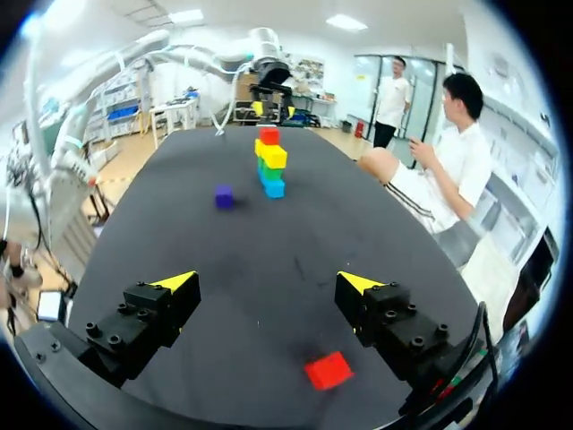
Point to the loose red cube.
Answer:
(327,368)

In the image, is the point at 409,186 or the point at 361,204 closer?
the point at 361,204

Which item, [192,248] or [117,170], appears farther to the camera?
[117,170]

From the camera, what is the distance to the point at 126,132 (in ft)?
10.633

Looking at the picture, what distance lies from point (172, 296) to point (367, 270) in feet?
0.851

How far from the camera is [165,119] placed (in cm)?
319.9

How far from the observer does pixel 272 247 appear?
27.1 cm

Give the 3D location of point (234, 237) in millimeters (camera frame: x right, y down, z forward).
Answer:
(-61, 44, 279)

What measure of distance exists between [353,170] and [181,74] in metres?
4.478

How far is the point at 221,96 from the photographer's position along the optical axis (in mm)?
3611

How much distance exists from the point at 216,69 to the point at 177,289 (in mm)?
749

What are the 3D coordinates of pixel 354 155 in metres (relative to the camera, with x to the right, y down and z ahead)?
(1.397, -0.932, 3.033)

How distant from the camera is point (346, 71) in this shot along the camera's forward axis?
3816 millimetres

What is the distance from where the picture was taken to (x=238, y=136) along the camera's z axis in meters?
0.679

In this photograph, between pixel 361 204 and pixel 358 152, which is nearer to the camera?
pixel 361 204

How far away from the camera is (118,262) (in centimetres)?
20.6

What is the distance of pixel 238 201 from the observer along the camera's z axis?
355 millimetres

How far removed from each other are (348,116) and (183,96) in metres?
4.283
